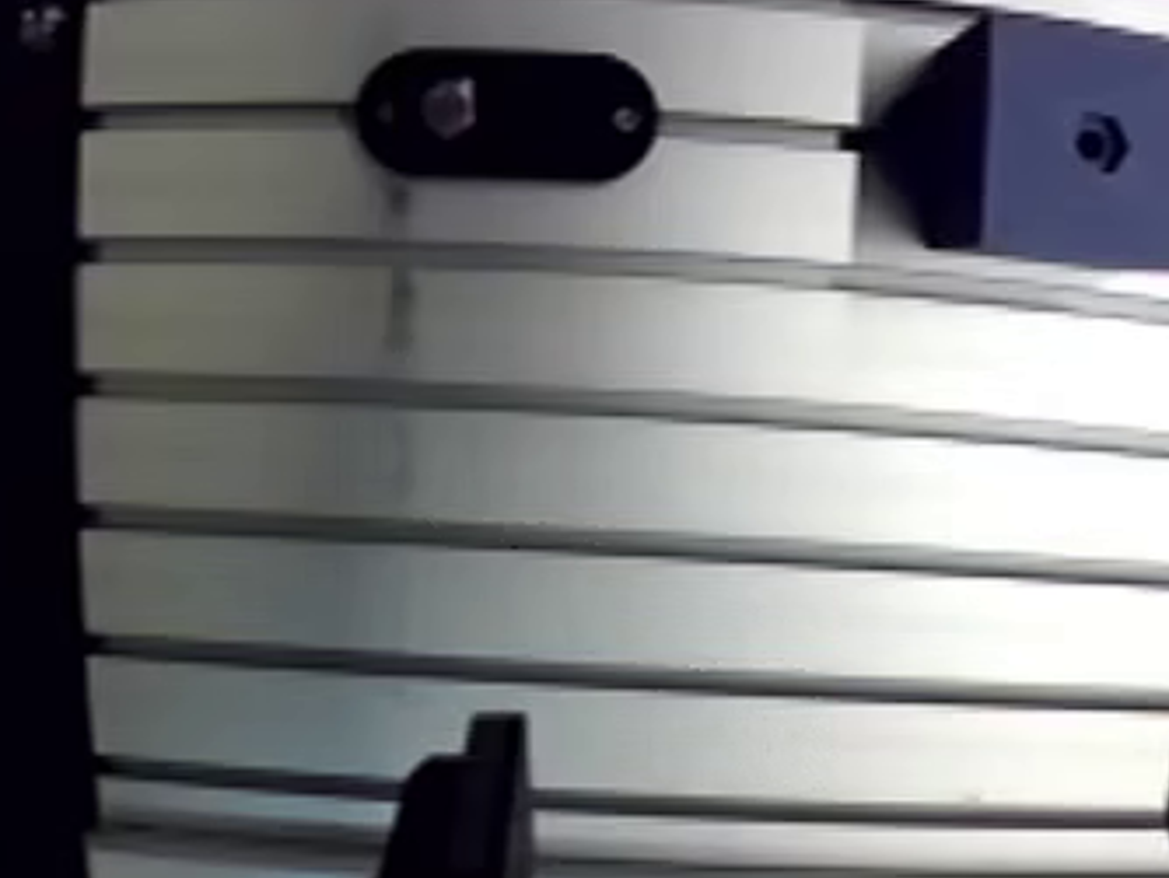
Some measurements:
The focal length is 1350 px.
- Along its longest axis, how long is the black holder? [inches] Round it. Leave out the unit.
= 4
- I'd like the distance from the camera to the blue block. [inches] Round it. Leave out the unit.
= 15
